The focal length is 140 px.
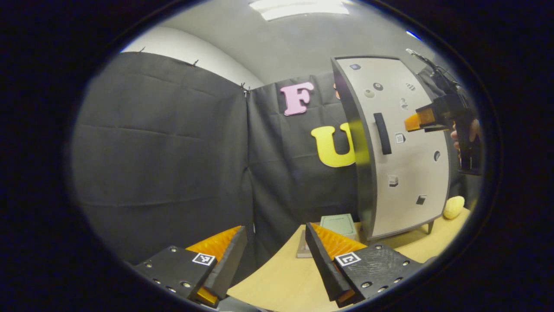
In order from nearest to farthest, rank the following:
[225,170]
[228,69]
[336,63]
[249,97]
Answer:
[336,63] < [225,170] < [249,97] < [228,69]

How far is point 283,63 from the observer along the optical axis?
79.06 inches

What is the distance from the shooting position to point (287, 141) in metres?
1.040

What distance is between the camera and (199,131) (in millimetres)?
749

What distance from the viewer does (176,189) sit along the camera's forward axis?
0.548 meters

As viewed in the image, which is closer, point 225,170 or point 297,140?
point 225,170

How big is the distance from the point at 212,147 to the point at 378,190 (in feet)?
2.980

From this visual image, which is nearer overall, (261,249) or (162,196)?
(162,196)

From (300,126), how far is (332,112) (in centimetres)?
28.7

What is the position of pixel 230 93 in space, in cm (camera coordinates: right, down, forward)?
(-41.1, -64.2, 106.3)

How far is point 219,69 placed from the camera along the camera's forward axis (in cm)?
130.3

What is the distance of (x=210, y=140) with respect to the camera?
818mm

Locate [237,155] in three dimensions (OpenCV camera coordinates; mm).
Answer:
(-288, -14, 1008)

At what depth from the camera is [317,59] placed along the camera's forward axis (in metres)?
1.833

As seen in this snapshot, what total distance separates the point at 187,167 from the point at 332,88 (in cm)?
125.9

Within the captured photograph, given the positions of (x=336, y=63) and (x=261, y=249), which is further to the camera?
(x=261, y=249)

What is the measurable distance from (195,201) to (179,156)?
0.954 ft

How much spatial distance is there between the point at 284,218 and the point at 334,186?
482 mm

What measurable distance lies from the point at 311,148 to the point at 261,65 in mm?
2176

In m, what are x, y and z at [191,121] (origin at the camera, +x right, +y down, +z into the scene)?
(-0.516, -0.251, 0.703)

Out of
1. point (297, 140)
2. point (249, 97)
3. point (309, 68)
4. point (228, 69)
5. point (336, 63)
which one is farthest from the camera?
point (309, 68)

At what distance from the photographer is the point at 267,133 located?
109.5 centimetres

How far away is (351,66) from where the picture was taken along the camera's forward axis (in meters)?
0.410
